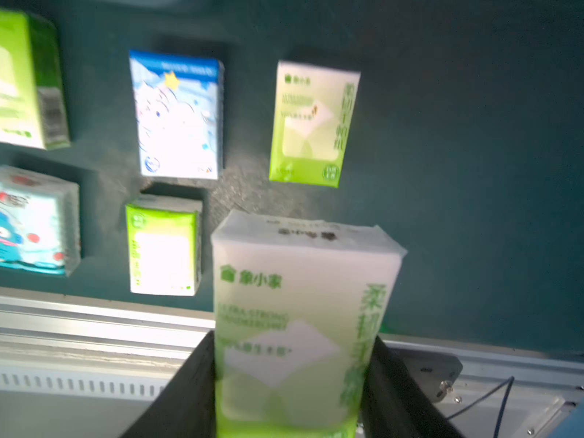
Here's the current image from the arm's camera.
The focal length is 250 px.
How far is the spot at pixel [64, 82] away from the pale green packet located at [296, 288]? [centimetres] -> 21.6
Determine the distance from the spot at pixel [79, 288] to the spot at pixel [209, 214]. [centimetres] -> 14.6
The spot at pixel [44, 422] from the spot at pixel [93, 334], distance? [centimetres] -> 15.2
need distance the spot at pixel [55, 79] to the spot at pixel [67, 183]
[centimetres] -> 7.1
Tell me: the spot at pixel [64, 82] or the pale green packet located at [296, 288], which is nearer the camera? -> pale green packet located at [296, 288]
How much distance separates the camera from the spot at pixel [55, 79]? [centimetres] -> 15.3
Find the depth of the spot at pixel [44, 422]. [centimetres] -> 29.0
